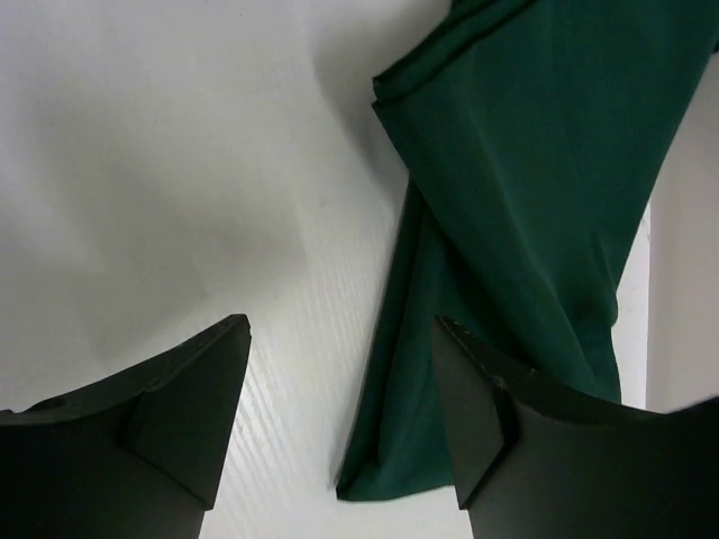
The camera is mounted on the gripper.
The cloth at <530, 118> is located 17.6 centimeters from the end effector's fingertips.
